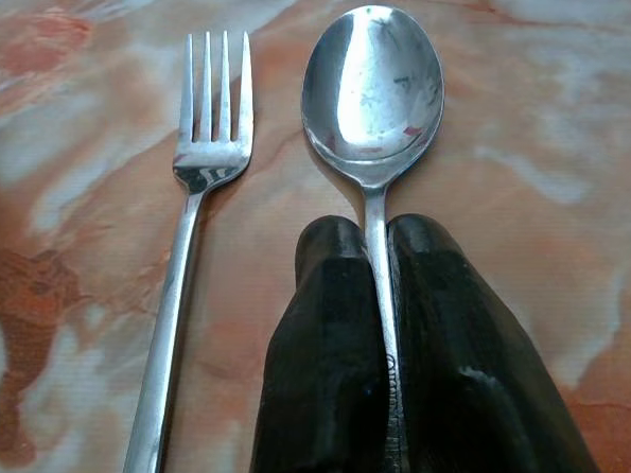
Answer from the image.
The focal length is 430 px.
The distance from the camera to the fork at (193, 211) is 11.7 cm.
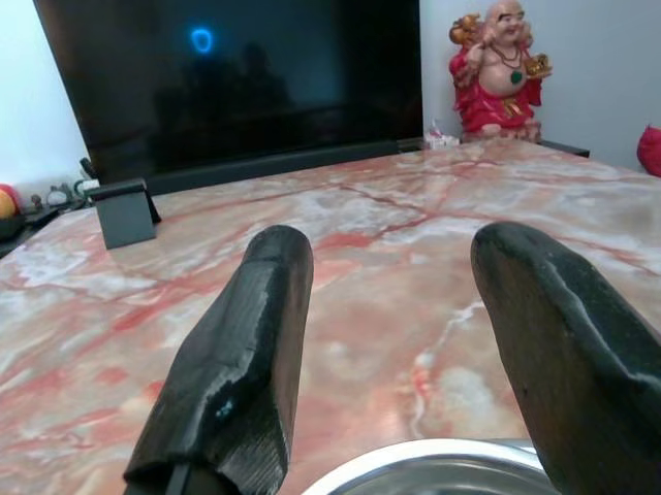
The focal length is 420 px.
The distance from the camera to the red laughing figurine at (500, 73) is 131.1 cm.
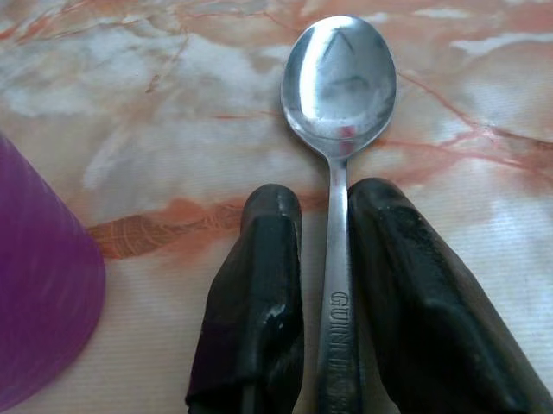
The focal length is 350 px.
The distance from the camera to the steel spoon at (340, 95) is 13.4 cm.
